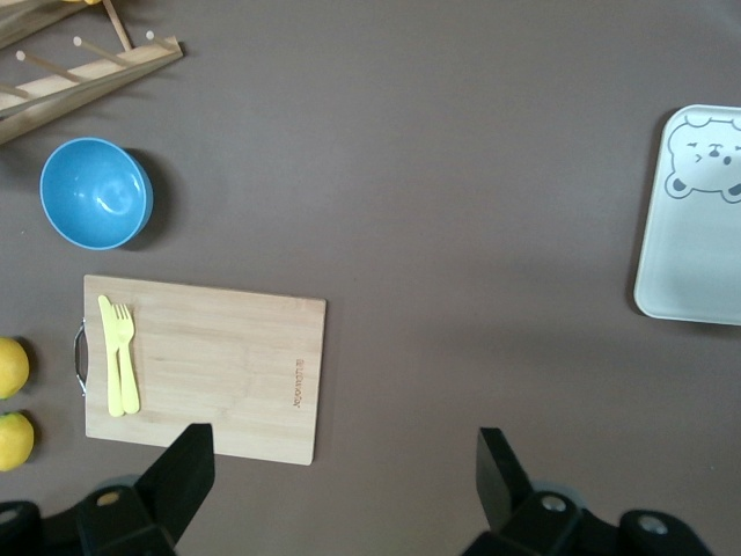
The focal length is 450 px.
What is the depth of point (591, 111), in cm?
55.8
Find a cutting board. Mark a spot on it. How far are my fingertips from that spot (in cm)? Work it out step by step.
Where the fingertips would meet: pixel (345, 452), depth: about 16.4 cm
Cutting board: pixel (227, 359), depth: about 61.2 cm
Forward = object depth - fingertip depth = 61.2 - 16.4 = 44.8 cm
Right of the fingertips: about -19.0 cm
Down from the fingertips: about 4.2 cm
Distance = sqrt(forward^2 + right^2 + down^2) = sqrt(44.8^2 + (-19.0)^2 + 4.2^2) = 48.8 cm
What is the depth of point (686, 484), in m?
0.62
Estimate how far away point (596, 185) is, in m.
0.57
